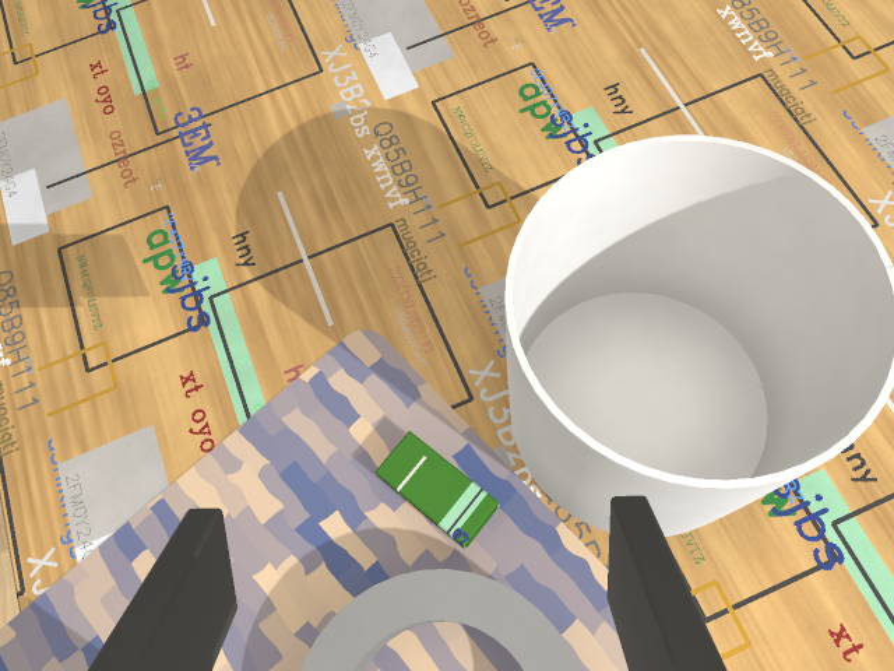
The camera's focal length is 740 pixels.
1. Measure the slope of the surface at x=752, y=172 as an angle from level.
90°
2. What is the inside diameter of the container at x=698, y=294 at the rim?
11.3 cm
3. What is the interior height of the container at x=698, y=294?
11.3 cm
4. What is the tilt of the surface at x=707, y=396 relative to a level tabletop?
0°
